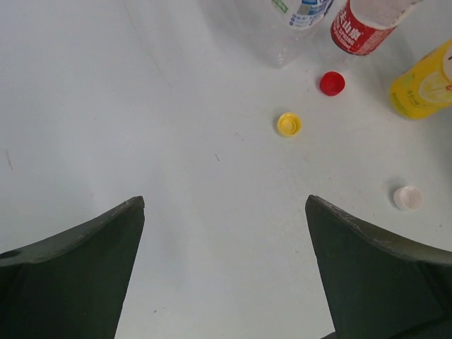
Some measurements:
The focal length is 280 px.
Prompt: Fingertips to the yellow cap, what's the distance?
Response: The fingertips are 0.237 m from the yellow cap.

Prompt: Determine if the end effector, advanced 0.34 m along its pointing direction, would still be short of the red label near (358, 39). Write 1 for yes and 0 for no.
Response: 0

Prompt: For the red label near (358, 39), what's the left/right correction for the gripper?
Response: That's 0.155 m right.

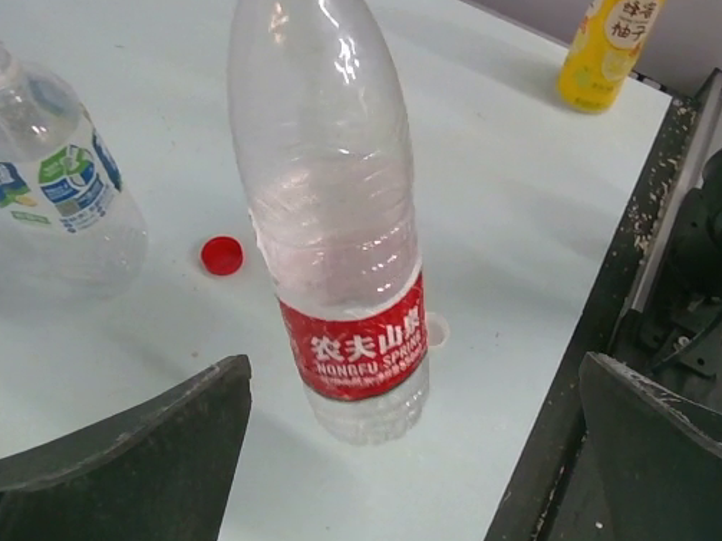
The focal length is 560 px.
Prompt: Fingertips to the red cap, what's the distance?
Response: The fingertips are 0.349 m from the red cap.

Prompt: Determine if the end effector, advanced 0.1 m along its pointing direction, would still be short of the label near (349, 360). Write 1 for yes and 0 for no.
Response: 0

Prompt: For the bottle near (317, 106), what's the left/right correction for the gripper?
Response: That's 0.030 m left.

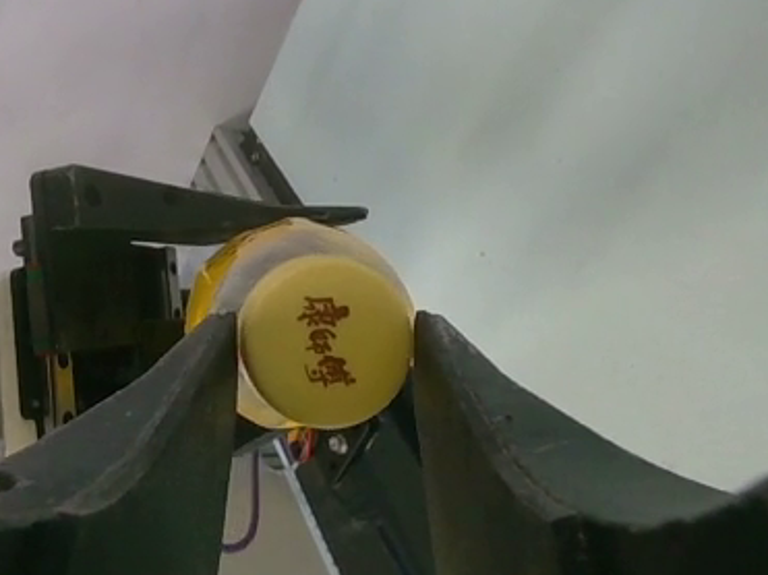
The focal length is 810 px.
Prompt: Fingertips to the yellow cap near (326, 323), what's the distance?
Response: The fingertips are 0.012 m from the yellow cap near (326, 323).

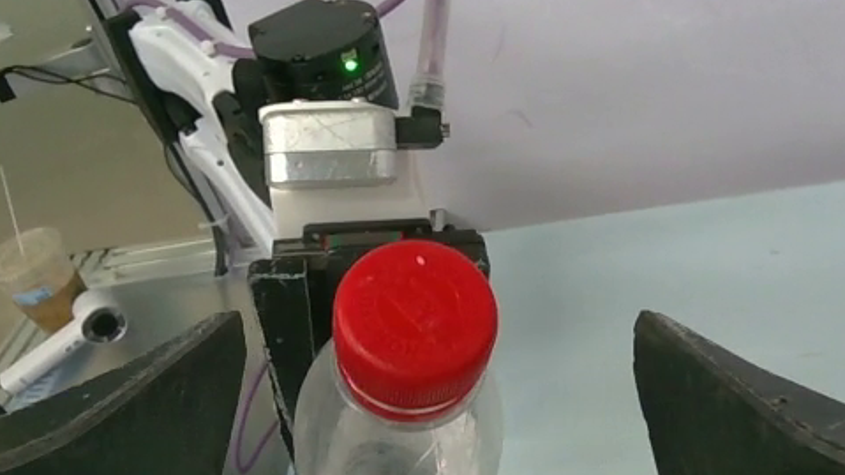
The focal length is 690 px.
Prompt: Fingertips to the bottle, what's the distance?
Response: The fingertips are 0.021 m from the bottle.

